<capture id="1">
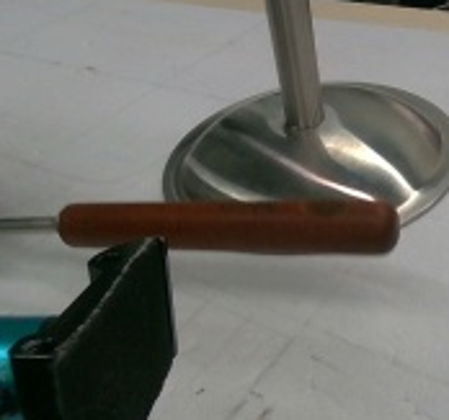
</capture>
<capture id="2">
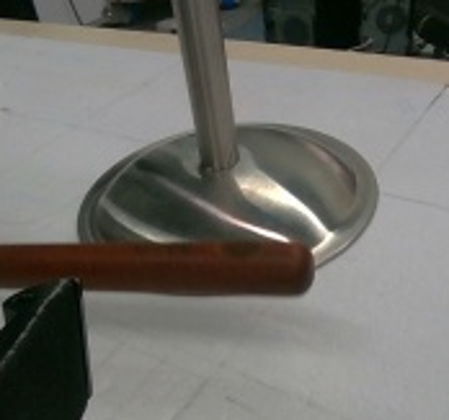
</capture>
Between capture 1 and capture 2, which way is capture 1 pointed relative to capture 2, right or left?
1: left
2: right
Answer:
1
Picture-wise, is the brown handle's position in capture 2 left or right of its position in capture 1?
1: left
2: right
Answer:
1
